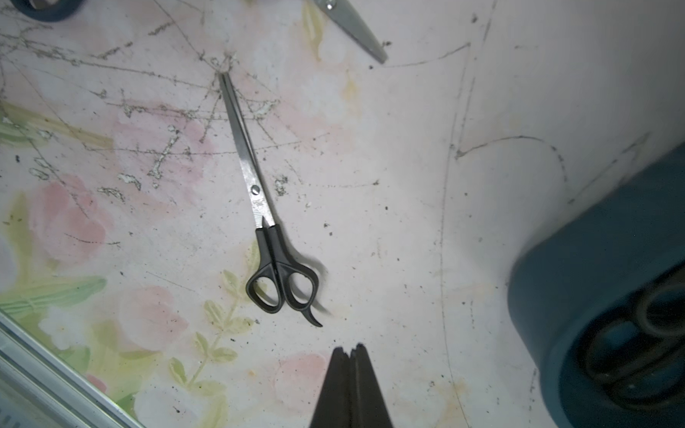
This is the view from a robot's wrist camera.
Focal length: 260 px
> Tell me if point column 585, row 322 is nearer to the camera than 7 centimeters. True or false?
False.
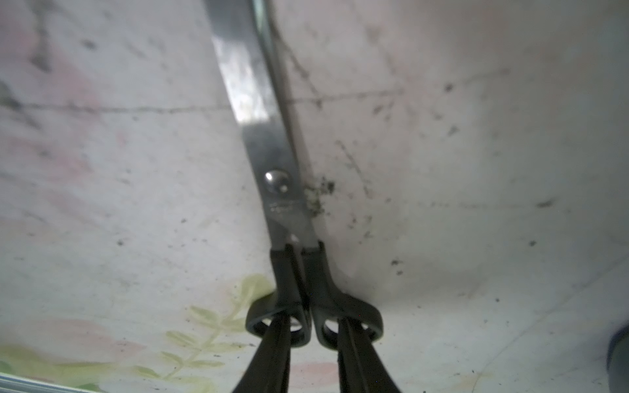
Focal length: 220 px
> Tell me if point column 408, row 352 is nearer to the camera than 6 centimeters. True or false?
False.
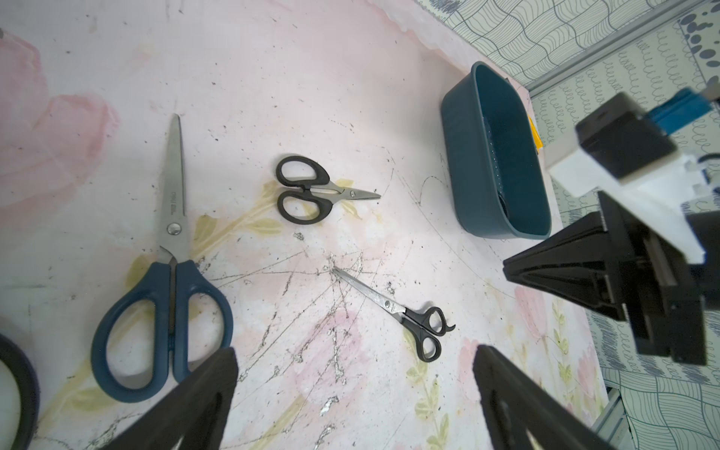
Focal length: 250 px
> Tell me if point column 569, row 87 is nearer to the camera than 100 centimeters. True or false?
True.
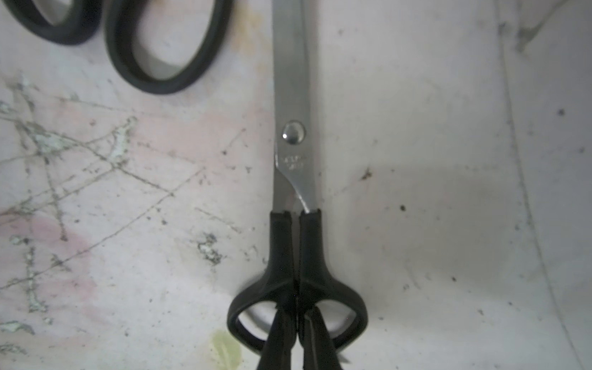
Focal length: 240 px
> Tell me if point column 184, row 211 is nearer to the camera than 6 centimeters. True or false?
False.
